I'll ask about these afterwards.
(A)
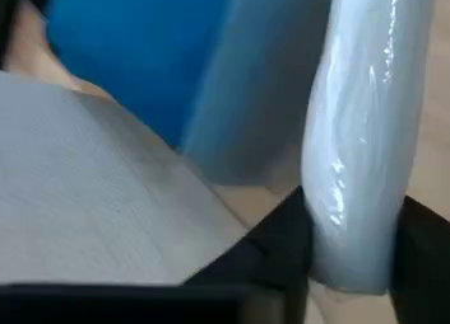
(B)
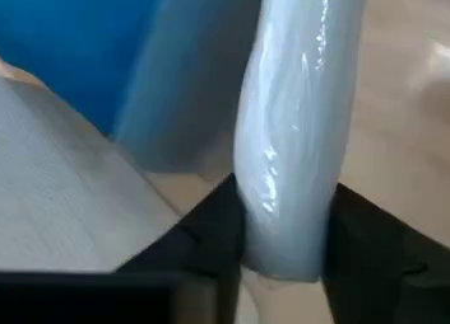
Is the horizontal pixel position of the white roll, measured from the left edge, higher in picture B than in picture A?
no

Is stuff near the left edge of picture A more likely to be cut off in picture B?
yes

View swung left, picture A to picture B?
no

